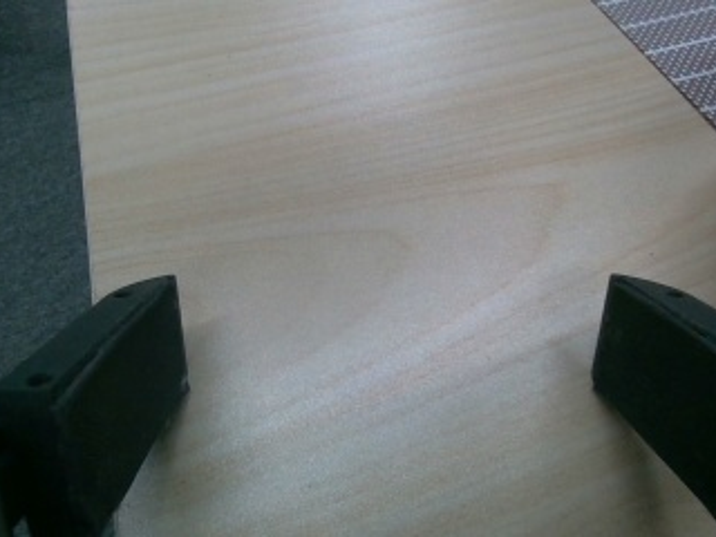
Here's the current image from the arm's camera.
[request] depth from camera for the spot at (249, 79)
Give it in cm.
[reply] around 14.2 centimetres
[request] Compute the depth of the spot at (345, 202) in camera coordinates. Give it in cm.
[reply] around 12.2 centimetres
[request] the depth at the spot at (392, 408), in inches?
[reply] around 3.9 inches
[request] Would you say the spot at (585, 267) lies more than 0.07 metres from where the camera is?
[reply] yes
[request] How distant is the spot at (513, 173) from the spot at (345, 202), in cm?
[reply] around 4.5 centimetres
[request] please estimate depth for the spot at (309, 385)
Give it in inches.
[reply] around 3.9 inches
